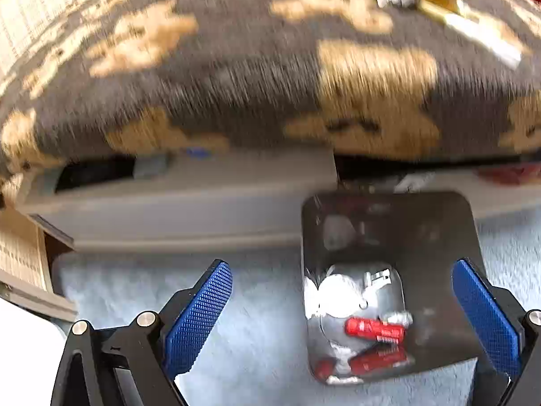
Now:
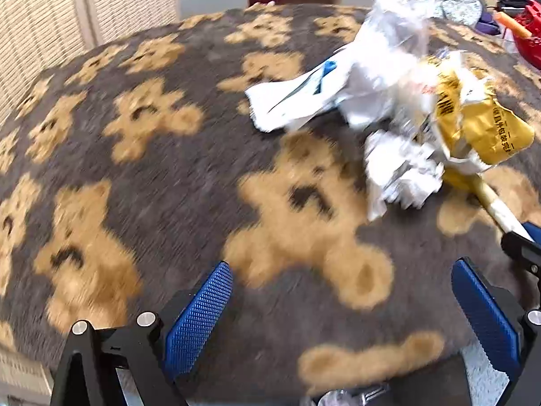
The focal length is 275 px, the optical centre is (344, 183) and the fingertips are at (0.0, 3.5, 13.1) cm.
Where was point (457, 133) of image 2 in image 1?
out of view
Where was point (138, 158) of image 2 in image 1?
out of view
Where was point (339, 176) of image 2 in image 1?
out of view
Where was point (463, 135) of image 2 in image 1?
out of view
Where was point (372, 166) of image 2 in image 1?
out of view
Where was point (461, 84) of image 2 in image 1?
out of view
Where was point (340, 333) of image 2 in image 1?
[352, 38]
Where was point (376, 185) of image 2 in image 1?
out of view
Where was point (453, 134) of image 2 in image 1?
out of view
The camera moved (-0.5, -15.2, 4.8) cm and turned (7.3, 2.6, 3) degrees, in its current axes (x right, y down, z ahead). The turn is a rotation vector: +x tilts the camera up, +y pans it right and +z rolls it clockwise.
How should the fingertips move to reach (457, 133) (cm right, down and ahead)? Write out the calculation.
Match in image 1: out of view, so can't triangulate
Estimated depth ≈ 15.5 cm
Right of the camera ≈ 6.9 cm
Down from the camera ≈ -3.1 cm
From the fingertips = (right, down, depth) - fingertips = (6.9, -3.1, 15.5) - (0.0, 3.5, 13.1) = (6.9, -6.6, 2.4) cm
Between the fingers? no
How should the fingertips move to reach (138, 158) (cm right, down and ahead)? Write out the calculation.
Match in image 1: out of view, so can't triangulate
Estimated depth ≈ 17.7 cm
Right of the camera ≈ -16.8 cm
Down from the camera ≈ -2.1 cm
From the fingertips = (right, down, depth) - fingertips = (-16.8, -2.1, 17.7) - (0.0, 3.5, 13.1) = (-16.8, -5.6, 4.6) cm
Between the fingers? no
